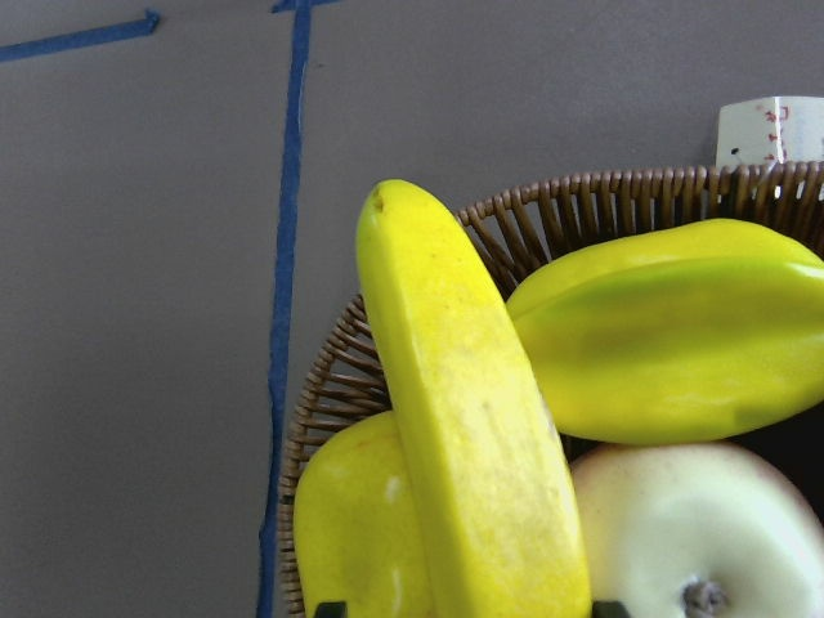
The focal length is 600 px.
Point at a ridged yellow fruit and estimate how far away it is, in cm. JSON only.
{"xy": [487, 469], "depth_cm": 14.3}
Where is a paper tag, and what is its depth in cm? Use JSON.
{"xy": [770, 129], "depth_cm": 21.8}
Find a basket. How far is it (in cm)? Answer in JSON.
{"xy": [524, 225], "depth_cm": 21.0}
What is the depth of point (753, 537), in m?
0.14
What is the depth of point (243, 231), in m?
0.29
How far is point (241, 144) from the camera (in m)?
0.30
